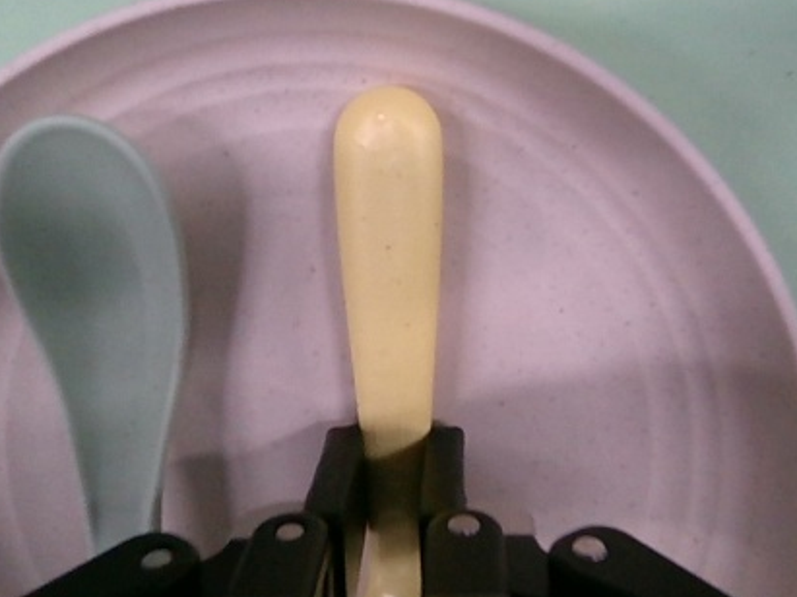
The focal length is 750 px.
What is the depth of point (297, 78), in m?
0.154
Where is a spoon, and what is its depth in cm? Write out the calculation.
Position in the image: (92, 311)
Edges: (44, 120), (162, 469)
Apparent size = √((162 − 44)² + (469 − 120)²) = 368 px
Real size ≈ 7.2 cm
Distance = focal length × real size ÷ apparent size = 750 × 7.2 ÷ 368 = 14.7 cm
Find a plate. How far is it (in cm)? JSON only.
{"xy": [637, 311], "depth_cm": 16.0}
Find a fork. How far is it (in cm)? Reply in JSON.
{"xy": [386, 249], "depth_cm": 14.3}
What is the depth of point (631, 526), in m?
0.163
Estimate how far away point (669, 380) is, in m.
0.162
